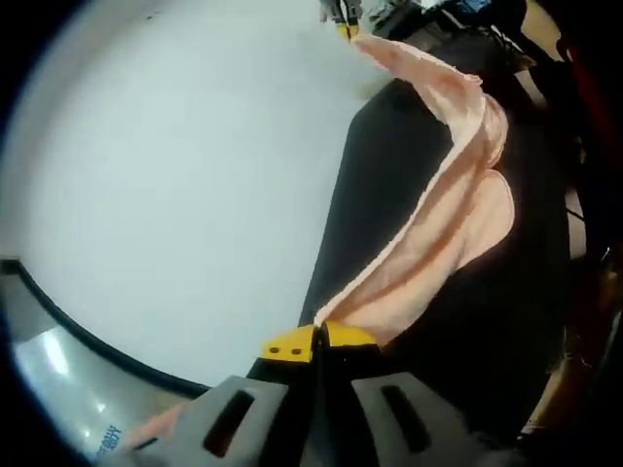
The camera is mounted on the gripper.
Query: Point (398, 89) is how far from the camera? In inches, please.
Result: about 20.8 inches
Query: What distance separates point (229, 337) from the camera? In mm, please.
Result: about 602 millimeters
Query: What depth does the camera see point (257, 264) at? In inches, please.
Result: about 26.0 inches
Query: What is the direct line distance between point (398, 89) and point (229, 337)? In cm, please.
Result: about 101.9 centimeters
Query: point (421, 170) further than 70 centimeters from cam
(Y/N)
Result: N
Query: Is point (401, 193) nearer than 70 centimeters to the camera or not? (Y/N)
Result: Y
